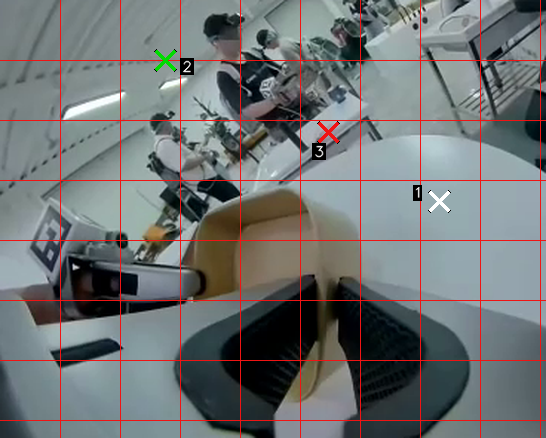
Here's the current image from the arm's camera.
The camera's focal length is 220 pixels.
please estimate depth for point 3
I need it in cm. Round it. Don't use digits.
ninety centimetres
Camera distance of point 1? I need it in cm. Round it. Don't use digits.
seventeen centimetres
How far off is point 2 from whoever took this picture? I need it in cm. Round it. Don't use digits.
three hundred fifty-five centimetres
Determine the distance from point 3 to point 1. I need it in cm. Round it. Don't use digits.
eighty-three centimetres
